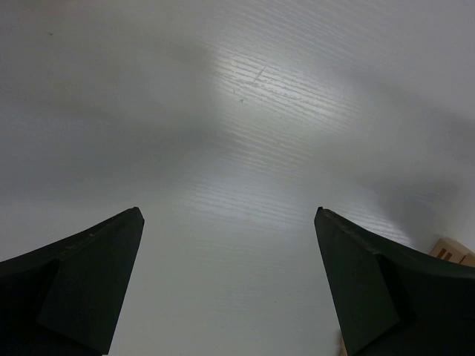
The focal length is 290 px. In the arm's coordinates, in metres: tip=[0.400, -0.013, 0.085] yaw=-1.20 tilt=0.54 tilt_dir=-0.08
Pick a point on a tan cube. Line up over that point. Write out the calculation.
Tan cube: at (449, 250)
Where the gripper would land: (205, 166)
Error right in the image: about 0.259 m
Error up in the image: about -0.120 m
Image right, in the arm's axes = (cos(yaw), sin(yaw)) = (cos(-1.20), sin(-1.20)) = (0.362, -0.932)
Image up, in the arm's axes = (-sin(yaw), cos(yaw)) = (0.932, 0.362)
Move = error right * image right + error up * image up = 0.259 * (0.362, -0.932) + (-0.120) * (0.932, 0.362) = (-0.018, -0.285) m
New position = tip + move = (0.400, -0.013) + (-0.018, -0.285) = (0.382, -0.298) m
Distance to move = sqrt((-0.018)^2 + (-0.285)^2) = 0.286 m
Lined up before moving (within 0.02 m)? 0.286 >= 0.02, so no
